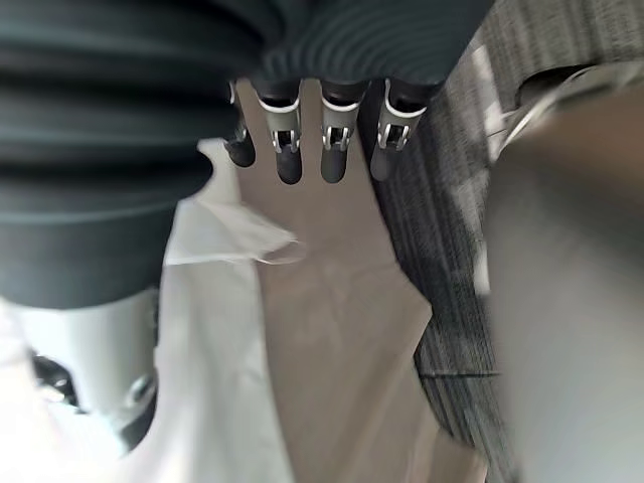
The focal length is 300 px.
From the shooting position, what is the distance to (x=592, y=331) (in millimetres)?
125

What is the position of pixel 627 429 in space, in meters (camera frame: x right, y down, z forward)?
(0.117, 0.065, 0.109)

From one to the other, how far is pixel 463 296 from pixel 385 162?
48.1 cm

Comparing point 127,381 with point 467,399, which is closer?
point 127,381

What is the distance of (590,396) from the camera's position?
4.82 inches

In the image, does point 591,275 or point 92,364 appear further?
point 591,275

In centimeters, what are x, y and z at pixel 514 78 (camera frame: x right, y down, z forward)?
(30.9, -26.8, 46.3)

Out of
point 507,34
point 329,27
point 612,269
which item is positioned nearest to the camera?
point 329,27

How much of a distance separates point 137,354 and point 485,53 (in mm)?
613

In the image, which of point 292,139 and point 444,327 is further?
point 444,327

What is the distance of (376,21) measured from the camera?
0.060 meters

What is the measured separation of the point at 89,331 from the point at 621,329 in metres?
0.175

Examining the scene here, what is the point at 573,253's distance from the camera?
5.53 inches

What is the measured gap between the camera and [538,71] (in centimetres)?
44.5

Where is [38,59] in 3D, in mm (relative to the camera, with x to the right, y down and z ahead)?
(-35, -25, 38)

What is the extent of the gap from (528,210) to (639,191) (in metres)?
0.046

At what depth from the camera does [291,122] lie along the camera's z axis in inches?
5.26

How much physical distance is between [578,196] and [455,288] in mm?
441

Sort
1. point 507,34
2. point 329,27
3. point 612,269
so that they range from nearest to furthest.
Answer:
point 329,27 → point 612,269 → point 507,34

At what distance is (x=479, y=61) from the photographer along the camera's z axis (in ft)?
1.578

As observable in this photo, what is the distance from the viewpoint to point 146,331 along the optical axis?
67 mm

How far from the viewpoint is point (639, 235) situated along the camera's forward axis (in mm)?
121
